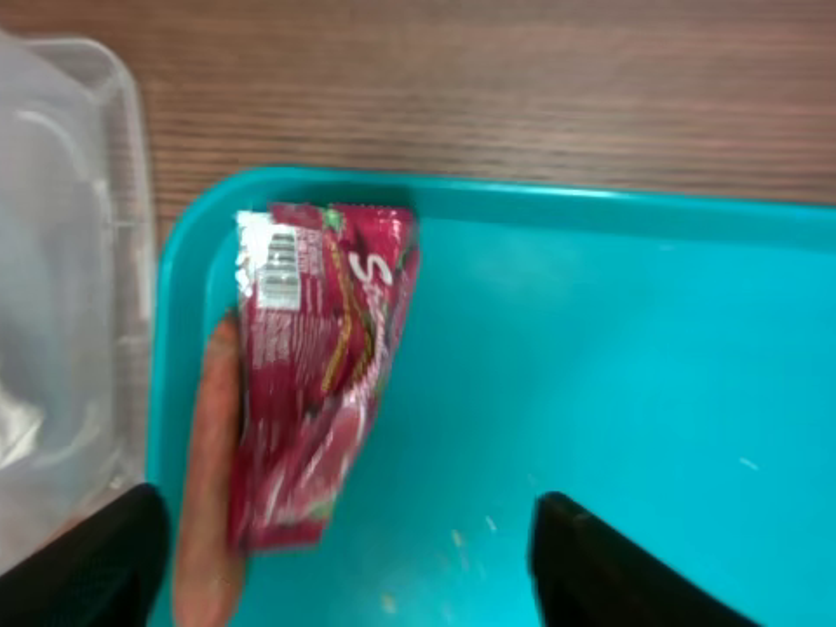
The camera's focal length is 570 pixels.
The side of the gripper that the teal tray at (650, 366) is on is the right.
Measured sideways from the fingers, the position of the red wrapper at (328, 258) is 0.3 inches to the left.
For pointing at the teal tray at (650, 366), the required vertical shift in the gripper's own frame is down.
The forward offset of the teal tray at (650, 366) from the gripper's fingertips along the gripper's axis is 4.4 inches.
